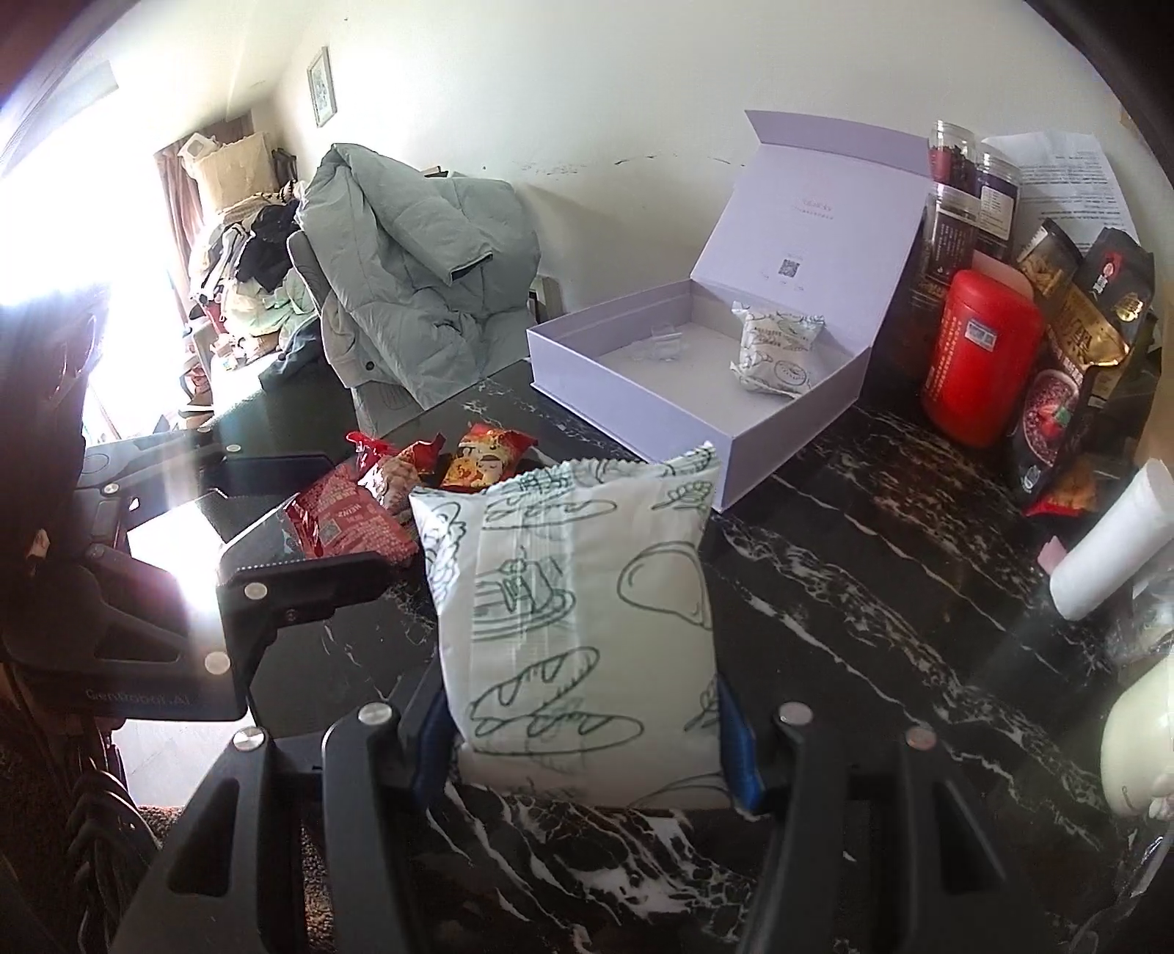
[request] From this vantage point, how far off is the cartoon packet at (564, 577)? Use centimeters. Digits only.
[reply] 9.0
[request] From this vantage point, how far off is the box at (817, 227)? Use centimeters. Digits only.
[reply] 35.5
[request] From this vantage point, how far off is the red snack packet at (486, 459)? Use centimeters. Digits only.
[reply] 30.6
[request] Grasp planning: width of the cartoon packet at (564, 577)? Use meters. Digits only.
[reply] 0.056
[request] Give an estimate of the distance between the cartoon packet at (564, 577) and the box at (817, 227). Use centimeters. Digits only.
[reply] 47.4
